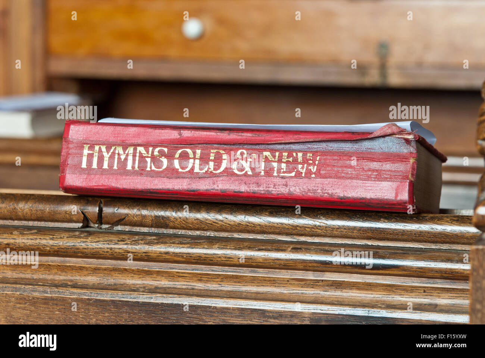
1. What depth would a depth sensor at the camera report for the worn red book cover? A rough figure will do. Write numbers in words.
Forty-one centimetres.
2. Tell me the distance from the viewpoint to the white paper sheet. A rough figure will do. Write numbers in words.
Forty-two centimetres.
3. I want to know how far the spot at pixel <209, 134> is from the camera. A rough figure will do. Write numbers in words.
Forty-two centimetres.
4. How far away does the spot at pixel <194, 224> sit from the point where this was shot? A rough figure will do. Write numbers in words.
Forty-one centimetres.
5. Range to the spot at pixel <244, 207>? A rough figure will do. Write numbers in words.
Forty-two centimetres.
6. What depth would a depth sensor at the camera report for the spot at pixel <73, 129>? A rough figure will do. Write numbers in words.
Forty-three centimetres.
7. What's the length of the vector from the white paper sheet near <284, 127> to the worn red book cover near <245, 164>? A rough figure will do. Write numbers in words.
Three centimetres.
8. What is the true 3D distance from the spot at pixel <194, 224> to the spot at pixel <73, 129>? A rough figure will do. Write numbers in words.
Nine centimetres.
